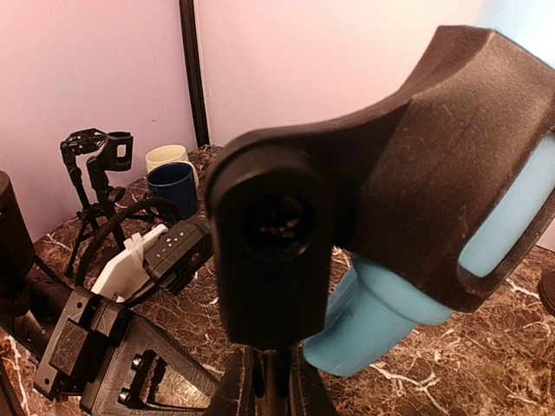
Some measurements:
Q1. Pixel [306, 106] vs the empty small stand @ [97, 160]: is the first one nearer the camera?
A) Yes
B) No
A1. B

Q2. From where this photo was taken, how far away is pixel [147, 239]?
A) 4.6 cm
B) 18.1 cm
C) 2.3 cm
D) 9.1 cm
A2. B

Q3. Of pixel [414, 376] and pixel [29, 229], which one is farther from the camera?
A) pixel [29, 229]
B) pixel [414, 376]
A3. A

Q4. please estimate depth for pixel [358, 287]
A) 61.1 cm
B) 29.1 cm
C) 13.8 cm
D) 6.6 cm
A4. D

